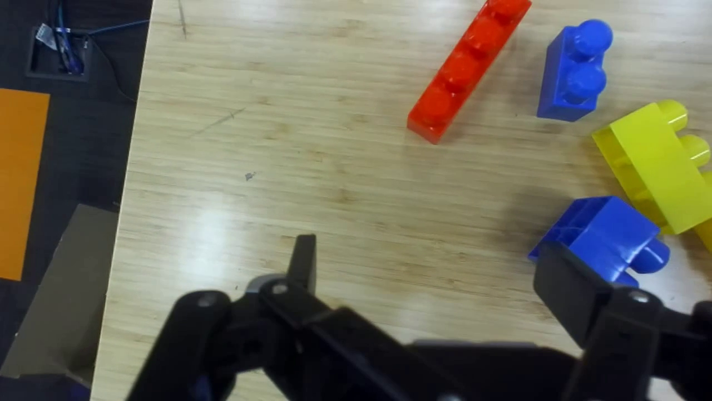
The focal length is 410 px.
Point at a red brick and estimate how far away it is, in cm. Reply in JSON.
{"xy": [461, 73], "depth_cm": 30.7}
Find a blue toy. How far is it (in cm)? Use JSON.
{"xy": [562, 77], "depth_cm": 30.8}
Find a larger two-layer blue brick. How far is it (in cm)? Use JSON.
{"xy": [612, 233], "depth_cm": 27.7}
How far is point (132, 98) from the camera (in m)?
1.260
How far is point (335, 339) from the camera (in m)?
0.087
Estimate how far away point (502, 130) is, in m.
0.351
